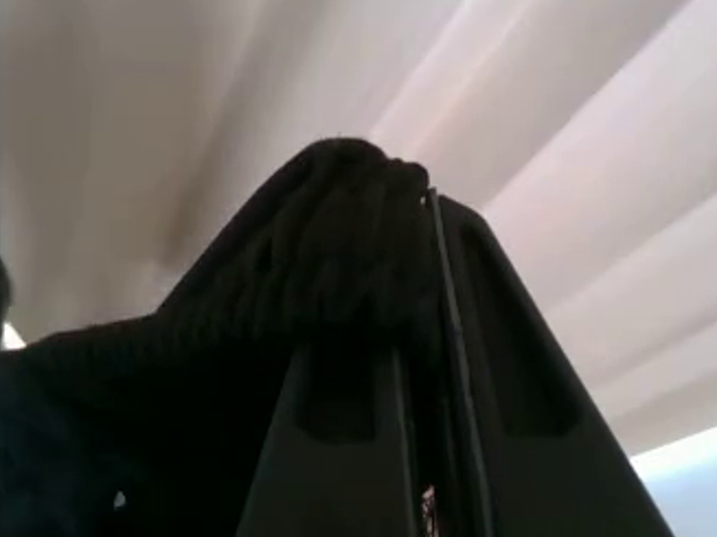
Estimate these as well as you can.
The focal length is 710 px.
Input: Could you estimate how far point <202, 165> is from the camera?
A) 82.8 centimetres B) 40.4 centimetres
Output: A
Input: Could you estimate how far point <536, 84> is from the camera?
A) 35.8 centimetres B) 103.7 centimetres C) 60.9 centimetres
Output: C
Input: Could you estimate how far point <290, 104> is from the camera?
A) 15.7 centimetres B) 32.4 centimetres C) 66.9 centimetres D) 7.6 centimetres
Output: C
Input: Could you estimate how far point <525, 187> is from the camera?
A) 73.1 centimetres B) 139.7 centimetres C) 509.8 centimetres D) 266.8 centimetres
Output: A
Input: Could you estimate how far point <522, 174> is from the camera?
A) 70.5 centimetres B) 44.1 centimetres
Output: A
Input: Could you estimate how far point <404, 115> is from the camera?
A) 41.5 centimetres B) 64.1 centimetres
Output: B
